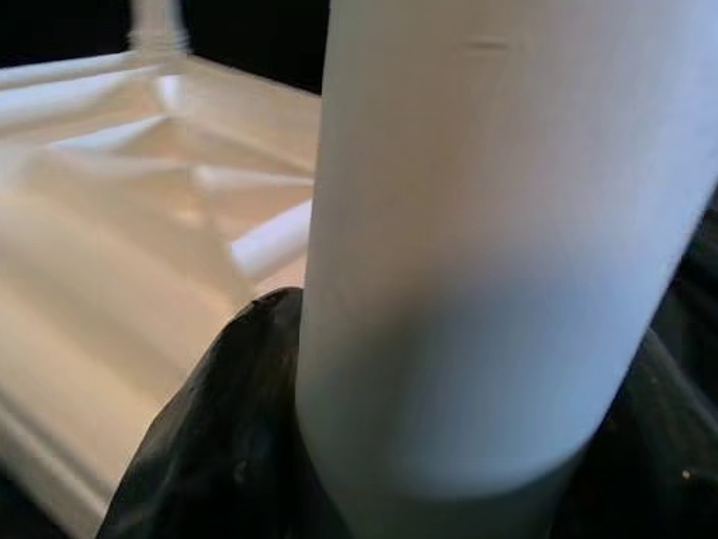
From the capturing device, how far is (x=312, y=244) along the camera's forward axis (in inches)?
2.38

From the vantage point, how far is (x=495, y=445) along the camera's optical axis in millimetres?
56

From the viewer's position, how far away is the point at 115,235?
0.947 feet

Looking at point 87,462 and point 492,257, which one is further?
point 87,462

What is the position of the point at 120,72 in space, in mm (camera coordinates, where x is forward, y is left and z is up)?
(470, 201, 166)

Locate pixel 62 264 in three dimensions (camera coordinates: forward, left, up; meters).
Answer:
(0.266, 0.139, 0.002)

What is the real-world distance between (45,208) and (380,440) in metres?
0.307

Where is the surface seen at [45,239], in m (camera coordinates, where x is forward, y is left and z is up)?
(0.282, 0.156, 0.015)

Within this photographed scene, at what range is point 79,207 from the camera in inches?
12.22

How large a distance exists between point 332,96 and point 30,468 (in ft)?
0.597

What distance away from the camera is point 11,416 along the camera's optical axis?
0.192 m

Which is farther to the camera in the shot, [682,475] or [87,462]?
[87,462]

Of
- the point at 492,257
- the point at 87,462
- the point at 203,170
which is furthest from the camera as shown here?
the point at 203,170

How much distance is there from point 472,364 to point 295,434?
2.3 cm

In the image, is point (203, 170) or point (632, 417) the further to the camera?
point (203, 170)

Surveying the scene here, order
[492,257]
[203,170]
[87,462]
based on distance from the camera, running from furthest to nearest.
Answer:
[203,170], [87,462], [492,257]

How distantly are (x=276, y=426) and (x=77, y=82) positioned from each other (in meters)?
0.476

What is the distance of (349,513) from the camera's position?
6.2 centimetres

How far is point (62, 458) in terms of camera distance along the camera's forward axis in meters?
0.182

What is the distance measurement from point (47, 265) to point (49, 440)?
0.108 metres

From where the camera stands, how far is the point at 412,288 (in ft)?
0.174

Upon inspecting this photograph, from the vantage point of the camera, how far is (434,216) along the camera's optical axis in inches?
2.01

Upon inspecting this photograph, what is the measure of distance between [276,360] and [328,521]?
1.9 cm
